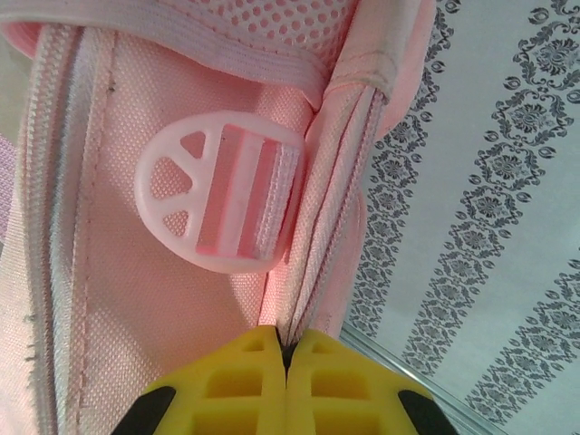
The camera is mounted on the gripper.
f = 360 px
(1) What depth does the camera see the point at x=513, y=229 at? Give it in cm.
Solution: 44 cm or so.
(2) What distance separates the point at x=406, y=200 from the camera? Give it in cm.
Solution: 52 cm.
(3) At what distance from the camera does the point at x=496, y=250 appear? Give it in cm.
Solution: The camera is 47 cm from the point at x=496, y=250.
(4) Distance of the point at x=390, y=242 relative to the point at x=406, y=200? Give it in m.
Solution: About 0.10 m.
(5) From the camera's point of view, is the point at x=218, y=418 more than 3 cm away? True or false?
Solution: True
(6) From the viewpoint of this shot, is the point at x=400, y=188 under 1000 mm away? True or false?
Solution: True
